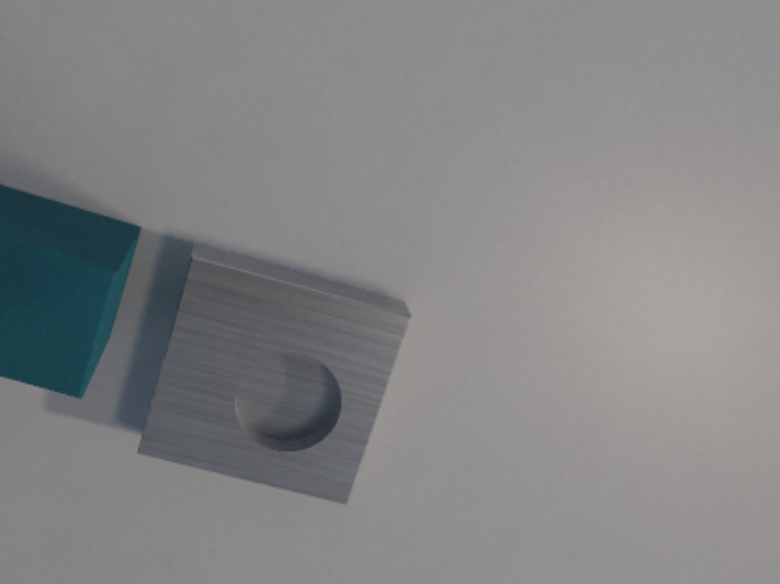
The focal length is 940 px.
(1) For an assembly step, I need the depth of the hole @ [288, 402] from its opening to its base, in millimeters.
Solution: 8
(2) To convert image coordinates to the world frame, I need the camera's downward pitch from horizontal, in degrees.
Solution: 71
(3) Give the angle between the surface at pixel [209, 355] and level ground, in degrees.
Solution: 0
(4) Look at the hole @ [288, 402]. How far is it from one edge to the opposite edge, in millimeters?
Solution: 30
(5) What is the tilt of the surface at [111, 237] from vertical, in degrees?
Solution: 0
